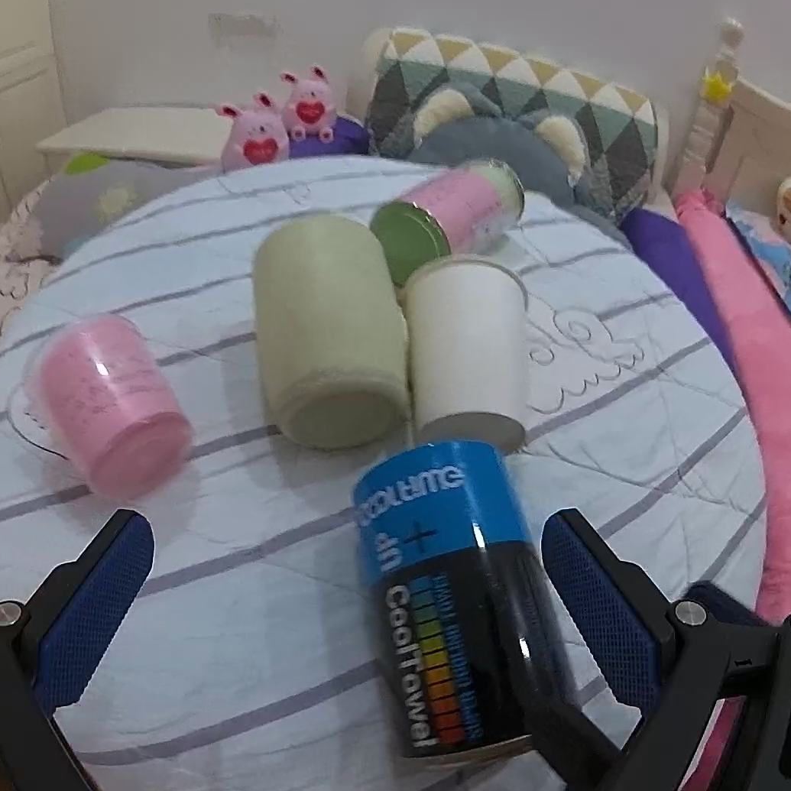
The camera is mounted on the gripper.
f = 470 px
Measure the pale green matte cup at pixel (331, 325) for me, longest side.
It comes to about 11.9 cm.
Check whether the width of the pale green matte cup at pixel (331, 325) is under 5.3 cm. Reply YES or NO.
NO.
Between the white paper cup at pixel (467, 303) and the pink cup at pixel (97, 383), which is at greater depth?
The white paper cup is more distant.
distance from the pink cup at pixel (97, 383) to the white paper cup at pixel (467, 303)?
It's about 17.2 cm.
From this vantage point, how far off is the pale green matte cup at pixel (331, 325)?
20.3 cm.
